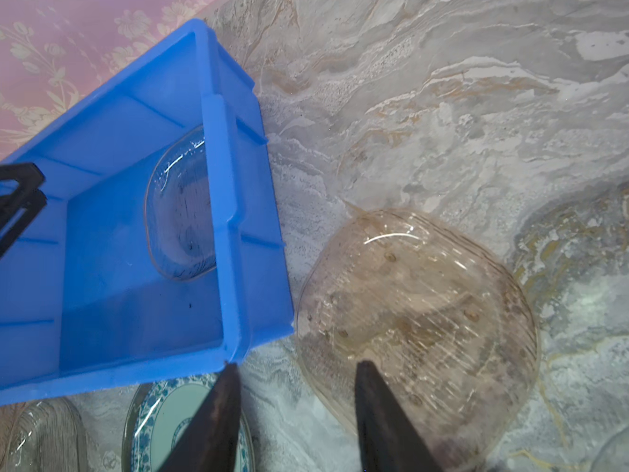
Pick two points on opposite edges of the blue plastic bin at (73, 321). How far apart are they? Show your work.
Actual size ≈ 24.7 cm
Edge pixels: (79, 102), (125, 385)
Size in pixels = √((125 − 79)² + (385 − 102)²) = 287 px
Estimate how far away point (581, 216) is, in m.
0.194
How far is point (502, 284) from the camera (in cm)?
20.4
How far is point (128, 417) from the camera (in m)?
0.313
